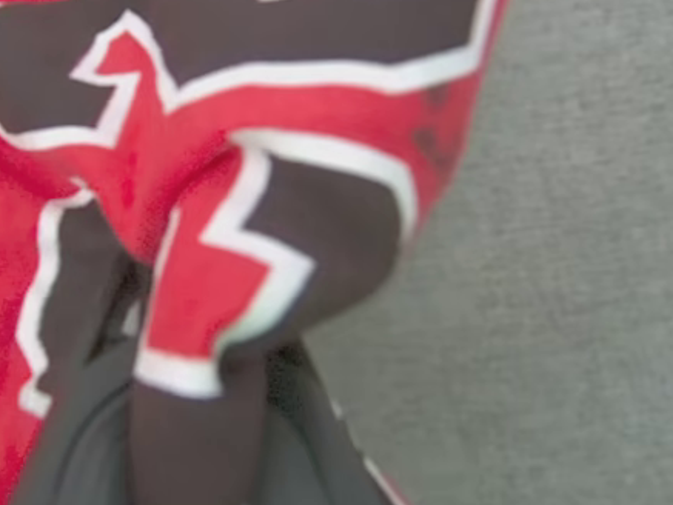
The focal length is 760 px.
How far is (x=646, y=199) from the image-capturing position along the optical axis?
0.173m

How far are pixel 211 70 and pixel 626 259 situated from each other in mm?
119

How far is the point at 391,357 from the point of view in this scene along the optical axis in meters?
0.164

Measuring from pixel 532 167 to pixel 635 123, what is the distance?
24 mm

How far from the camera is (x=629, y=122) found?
0.176 metres

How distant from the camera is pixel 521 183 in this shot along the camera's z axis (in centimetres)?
17.2

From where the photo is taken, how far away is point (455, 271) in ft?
0.550

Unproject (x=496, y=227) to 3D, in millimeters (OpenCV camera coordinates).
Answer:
(33, -6, 170)

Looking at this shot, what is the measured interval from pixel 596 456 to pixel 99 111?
12.2cm

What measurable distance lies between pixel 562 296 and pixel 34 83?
117mm

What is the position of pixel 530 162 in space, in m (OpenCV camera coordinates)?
(0.041, -0.020, 0.173)

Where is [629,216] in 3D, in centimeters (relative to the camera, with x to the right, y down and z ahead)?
(6.0, -0.8, 17.2)

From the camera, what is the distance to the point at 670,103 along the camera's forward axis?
0.582 ft

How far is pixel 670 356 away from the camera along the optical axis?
0.168 meters

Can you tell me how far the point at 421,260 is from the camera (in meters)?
0.167

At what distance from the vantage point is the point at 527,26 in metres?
0.179

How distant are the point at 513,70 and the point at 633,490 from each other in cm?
9.0
